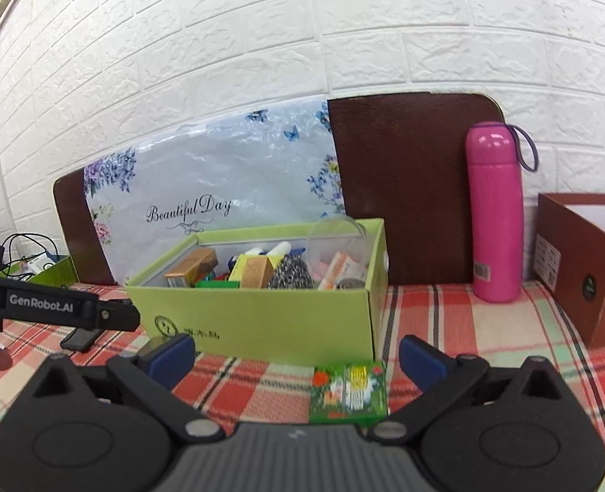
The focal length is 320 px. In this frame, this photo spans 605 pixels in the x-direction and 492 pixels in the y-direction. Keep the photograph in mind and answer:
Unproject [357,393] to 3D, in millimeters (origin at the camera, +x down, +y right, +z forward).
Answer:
(116, 44, 231)

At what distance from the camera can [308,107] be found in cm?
36.5

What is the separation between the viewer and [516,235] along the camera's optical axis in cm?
28.8

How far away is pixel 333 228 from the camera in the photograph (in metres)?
0.389

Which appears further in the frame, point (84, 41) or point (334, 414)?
point (84, 41)

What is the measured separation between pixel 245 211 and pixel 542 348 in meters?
0.394

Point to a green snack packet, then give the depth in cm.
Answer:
(349,393), 23.2 cm

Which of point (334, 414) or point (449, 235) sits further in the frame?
point (449, 235)

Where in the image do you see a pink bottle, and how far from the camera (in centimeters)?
(497,216), 29.0 centimeters

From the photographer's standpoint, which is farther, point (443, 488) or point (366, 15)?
point (366, 15)

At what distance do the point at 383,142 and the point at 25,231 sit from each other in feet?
3.232

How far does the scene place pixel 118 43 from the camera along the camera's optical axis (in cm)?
41.0

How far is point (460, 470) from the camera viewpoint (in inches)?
1.56

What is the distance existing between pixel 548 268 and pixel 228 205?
1.417 ft

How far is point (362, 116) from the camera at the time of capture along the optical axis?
13.83 inches

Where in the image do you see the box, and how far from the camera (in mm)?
[261, 315], 277 mm

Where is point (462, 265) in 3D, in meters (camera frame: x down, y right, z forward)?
(0.023, 0.206, 0.374)

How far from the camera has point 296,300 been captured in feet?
0.843

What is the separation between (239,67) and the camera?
38.5 cm

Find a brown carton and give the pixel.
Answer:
(588,264)

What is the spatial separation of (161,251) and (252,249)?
19.4 cm
